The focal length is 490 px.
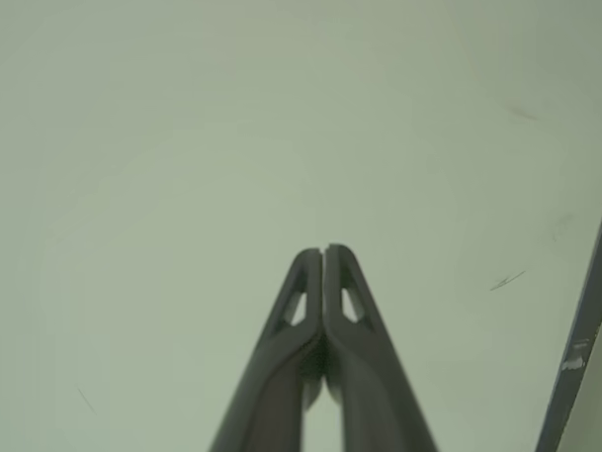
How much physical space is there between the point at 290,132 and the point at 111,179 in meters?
0.201

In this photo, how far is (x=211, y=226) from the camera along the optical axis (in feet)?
1.895

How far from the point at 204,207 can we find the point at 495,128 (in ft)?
1.163

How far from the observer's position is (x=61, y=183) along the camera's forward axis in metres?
0.526

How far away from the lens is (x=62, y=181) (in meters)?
0.525

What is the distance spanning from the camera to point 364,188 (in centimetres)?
58.8

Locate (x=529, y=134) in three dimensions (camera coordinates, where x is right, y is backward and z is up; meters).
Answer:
(0.276, -0.599, 0.111)

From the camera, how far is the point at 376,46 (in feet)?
1.689

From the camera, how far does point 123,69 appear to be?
48.7cm

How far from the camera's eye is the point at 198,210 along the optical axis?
0.567 metres

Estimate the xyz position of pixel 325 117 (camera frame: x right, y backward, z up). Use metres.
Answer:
(0.027, -0.546, 0.120)

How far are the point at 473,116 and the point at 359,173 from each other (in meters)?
0.145

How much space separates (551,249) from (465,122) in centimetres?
23.1

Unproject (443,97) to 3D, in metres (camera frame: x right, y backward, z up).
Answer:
(0.159, -0.557, 0.144)

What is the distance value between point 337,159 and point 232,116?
0.426 ft

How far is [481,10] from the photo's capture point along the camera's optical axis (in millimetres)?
509

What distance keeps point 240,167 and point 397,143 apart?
0.603ft

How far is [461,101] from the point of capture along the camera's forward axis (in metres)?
0.563
